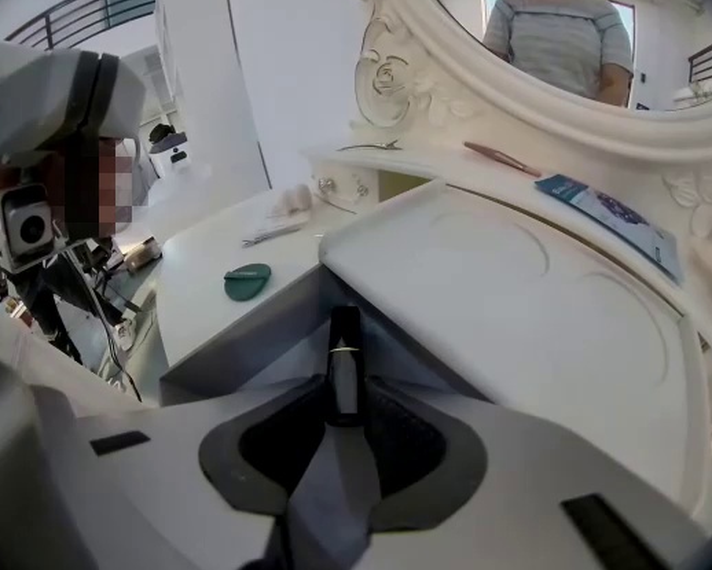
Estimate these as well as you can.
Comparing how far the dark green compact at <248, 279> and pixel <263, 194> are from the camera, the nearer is the dark green compact at <248, 279>.
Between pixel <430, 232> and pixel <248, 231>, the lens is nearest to pixel <430, 232>.
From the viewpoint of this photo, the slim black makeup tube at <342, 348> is 0.120 m away.
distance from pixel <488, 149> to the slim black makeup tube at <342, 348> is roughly 0.282 m
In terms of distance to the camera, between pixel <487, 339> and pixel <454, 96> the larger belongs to pixel <454, 96>.
